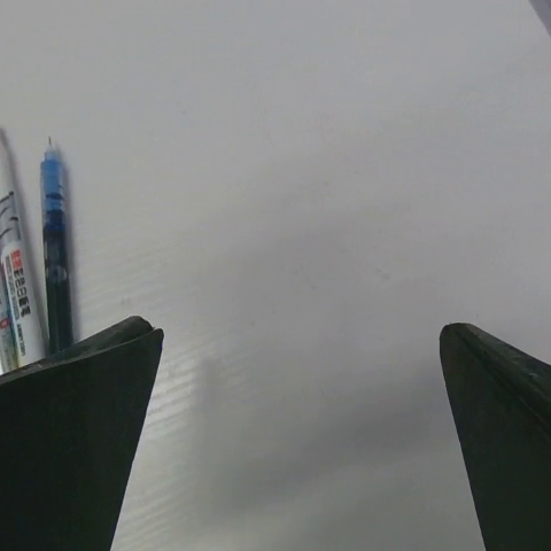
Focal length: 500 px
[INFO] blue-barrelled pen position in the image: x=56, y=254
